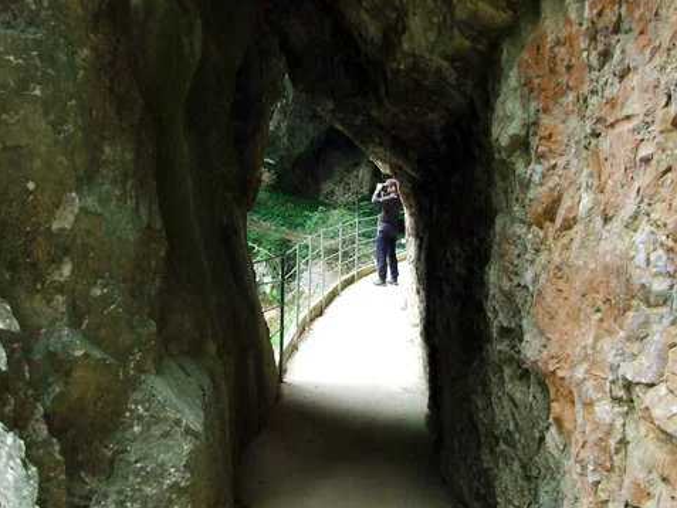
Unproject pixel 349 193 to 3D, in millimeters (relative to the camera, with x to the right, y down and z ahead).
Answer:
(369, -1976, 20481)

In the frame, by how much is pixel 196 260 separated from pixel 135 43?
160 cm

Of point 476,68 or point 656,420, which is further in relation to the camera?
point 476,68

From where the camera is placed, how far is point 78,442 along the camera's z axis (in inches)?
119

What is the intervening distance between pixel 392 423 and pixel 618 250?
5.19 metres

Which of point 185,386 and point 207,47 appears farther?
point 207,47

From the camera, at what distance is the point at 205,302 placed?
4.70 m

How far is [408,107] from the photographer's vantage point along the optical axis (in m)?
5.80

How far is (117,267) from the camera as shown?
334 cm

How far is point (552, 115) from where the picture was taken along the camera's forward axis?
3433 millimetres

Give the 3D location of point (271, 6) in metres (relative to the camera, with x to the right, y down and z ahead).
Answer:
(-0.72, -2.69, 6.74)

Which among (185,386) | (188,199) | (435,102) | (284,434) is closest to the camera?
(185,386)

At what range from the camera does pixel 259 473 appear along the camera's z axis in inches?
228

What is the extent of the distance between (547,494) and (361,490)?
92.2 inches

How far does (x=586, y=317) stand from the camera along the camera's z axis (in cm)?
308

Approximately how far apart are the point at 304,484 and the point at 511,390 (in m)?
2.36

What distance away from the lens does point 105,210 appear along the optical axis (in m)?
3.30

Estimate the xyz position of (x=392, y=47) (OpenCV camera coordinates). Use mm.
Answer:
(440, -1689, 5097)

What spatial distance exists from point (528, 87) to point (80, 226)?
8.57 feet

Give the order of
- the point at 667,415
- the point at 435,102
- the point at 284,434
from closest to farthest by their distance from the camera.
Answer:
the point at 667,415 < the point at 435,102 < the point at 284,434

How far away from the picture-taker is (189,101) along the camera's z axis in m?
5.13

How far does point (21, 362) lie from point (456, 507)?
3996 mm

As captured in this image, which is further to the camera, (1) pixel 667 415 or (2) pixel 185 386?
(2) pixel 185 386
